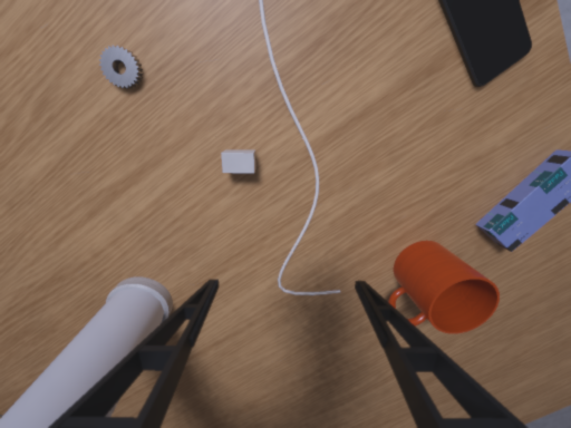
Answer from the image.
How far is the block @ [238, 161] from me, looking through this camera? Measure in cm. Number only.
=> 28.1
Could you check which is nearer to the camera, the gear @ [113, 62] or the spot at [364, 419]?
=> gear @ [113, 62]
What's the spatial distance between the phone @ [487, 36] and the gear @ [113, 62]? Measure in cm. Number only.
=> 41.2
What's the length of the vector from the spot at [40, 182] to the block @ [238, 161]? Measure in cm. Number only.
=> 25.8
